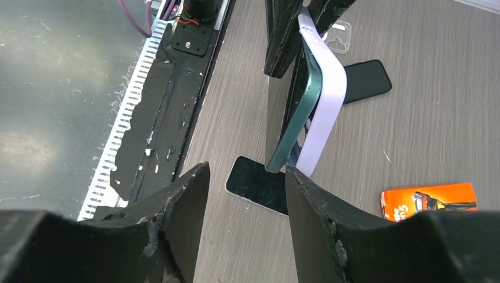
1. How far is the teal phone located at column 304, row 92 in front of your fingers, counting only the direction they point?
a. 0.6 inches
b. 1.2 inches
a
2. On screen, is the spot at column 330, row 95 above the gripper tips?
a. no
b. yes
b
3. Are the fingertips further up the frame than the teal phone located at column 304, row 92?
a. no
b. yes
a
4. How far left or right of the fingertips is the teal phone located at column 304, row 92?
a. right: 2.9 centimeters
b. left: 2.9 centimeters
a
